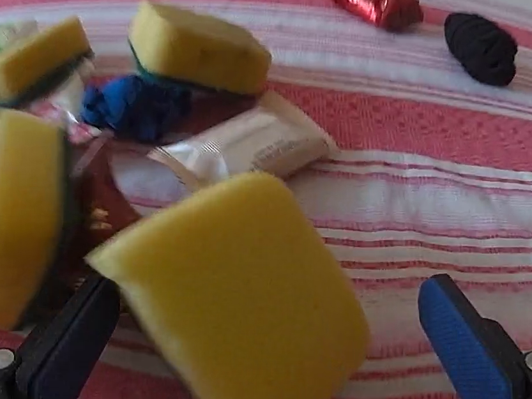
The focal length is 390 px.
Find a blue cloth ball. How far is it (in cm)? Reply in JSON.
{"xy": [136, 108], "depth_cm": 19.0}
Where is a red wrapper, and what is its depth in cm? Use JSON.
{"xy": [375, 6], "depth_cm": 28.5}
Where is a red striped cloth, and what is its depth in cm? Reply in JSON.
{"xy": [519, 207], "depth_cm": 17.2}
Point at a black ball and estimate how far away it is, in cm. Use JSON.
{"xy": [484, 47], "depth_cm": 23.5}
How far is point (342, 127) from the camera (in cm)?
20.8
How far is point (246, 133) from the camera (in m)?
0.175
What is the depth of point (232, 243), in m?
0.096
